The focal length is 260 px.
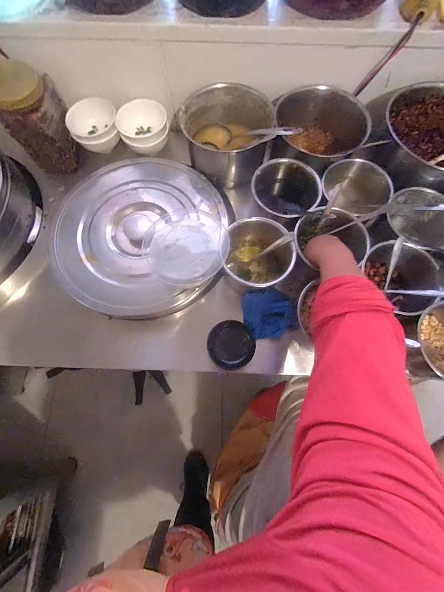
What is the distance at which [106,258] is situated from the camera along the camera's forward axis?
52.9 cm

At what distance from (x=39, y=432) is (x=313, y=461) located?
1.272 metres

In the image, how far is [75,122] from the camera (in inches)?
24.18

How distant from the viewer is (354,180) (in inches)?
20.61

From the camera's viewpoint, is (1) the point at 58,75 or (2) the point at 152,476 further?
(2) the point at 152,476

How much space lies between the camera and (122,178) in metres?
0.596

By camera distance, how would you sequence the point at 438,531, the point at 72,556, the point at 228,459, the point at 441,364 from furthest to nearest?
the point at 72,556 > the point at 228,459 > the point at 441,364 > the point at 438,531

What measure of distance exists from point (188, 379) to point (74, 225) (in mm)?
861

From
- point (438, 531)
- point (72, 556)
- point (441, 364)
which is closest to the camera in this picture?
point (438, 531)

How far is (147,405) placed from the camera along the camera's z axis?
1187 millimetres

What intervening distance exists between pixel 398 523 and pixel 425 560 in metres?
0.018

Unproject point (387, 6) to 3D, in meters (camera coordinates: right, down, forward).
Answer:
(0.310, -0.542, 0.481)

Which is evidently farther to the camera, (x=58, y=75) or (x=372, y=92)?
(x=58, y=75)

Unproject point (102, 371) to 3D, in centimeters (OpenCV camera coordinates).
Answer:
(-54.9, 34.7, 117.5)

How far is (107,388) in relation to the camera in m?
1.168

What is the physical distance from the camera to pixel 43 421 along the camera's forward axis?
42.93 inches

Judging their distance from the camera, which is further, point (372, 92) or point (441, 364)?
point (372, 92)

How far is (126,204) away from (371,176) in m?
0.509

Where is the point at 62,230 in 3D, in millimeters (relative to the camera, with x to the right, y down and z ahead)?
(-336, -139, 542)

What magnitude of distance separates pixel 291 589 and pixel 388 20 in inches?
32.55

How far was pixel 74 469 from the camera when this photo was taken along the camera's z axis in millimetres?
1057

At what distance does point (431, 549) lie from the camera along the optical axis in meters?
0.151

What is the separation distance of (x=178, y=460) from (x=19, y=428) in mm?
672
